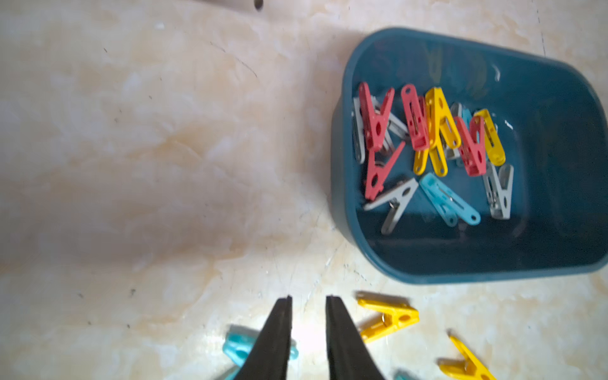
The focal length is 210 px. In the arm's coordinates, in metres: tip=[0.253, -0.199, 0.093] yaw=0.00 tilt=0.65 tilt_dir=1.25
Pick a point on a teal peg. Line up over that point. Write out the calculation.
Teal peg: pixel (237, 345)
Where the gripper would land: (283, 267)
Error right in the image ≈ -0.034 m
Error up in the image ≈ -0.048 m
Image right, in the arm's axes = (cos(yaw), sin(yaw)) = (cos(0.00), sin(0.00)) = (1.000, 0.000)
Image up, in the arm's axes = (-sin(yaw), cos(yaw)) = (0.000, 1.000)
Move = error right · image right + error up · image up = -0.034 · (1.000, 0.000) + (-0.048) · (0.000, 1.000) = (-0.034, -0.048) m
New position = tip + move = (0.253, -0.199) + (-0.034, -0.048) = (0.219, -0.247) m
Distance to move = √((-0.034)² + (-0.048)²) = 0.059 m
Lined up to begin with (within 0.02 m)? 0.059 ≥ 0.02, so no
